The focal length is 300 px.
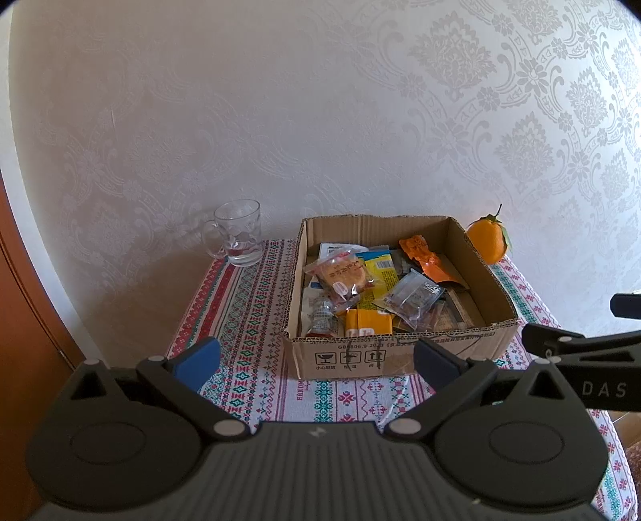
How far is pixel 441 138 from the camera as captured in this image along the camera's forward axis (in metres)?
0.45

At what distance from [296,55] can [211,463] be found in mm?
496

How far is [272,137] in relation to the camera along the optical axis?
45.4cm

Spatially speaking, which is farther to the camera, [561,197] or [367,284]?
[561,197]

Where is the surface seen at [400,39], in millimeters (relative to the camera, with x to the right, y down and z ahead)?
(131, -363, 355)

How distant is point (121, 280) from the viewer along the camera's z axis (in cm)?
61.9

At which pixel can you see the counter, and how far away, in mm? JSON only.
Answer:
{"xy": [248, 321], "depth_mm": 390}

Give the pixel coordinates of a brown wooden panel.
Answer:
(24, 321)

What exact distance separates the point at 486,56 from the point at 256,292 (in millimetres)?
562

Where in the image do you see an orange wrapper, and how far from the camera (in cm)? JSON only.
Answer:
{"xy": [427, 257], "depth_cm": 40.1}

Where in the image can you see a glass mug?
[238,233]

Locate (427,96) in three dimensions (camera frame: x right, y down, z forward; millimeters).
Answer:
(180, -283, 407)

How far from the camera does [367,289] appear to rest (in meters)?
0.38

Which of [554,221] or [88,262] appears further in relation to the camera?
[88,262]

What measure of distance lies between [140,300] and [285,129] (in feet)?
1.77

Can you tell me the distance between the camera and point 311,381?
1.021 feet

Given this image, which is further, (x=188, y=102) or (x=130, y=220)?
(x=130, y=220)

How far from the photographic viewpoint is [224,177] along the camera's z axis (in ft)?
1.61

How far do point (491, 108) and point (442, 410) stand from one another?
54.3cm

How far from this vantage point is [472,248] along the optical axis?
0.39 m

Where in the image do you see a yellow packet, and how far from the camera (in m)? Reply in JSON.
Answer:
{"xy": [379, 267], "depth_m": 0.415}

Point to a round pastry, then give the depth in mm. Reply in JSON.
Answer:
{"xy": [341, 275], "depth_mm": 384}

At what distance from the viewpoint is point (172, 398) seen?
69 mm
